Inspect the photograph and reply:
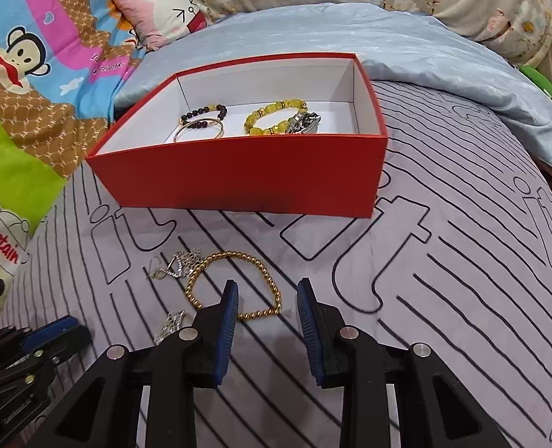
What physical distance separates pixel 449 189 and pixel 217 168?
18.3 cm

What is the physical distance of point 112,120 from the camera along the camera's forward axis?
37.6cm

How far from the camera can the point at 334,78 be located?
0.24 m

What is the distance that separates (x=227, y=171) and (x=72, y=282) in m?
0.18

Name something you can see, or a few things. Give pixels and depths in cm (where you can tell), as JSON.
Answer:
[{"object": "cartoon blanket", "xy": [8, 80]}, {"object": "gold bead bracelet", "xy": [242, 256]}, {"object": "light blue sheet", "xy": [423, 41]}, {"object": "dark bead bracelet", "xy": [202, 114]}, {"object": "red box", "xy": [242, 175], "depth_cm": 15.0}, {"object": "yellow bead bracelet", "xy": [265, 120]}]

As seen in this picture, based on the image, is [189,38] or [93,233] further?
[189,38]

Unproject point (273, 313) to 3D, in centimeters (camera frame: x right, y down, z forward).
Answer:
(-0.1, 5.2, 13.6)

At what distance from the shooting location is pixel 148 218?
194mm

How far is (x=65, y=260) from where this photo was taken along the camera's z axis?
0.590ft

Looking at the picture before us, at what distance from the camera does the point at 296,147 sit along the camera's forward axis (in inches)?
4.90

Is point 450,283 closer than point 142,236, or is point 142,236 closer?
point 450,283

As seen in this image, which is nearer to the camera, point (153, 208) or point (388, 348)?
point (388, 348)

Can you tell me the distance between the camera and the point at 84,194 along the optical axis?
0.777ft

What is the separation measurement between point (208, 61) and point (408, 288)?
45.1 cm

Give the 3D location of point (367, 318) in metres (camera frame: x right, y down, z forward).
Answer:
(0.053, 0.053, 0.125)

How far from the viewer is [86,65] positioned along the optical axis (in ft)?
1.21

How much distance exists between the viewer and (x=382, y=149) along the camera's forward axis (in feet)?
0.38

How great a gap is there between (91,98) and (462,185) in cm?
63.5
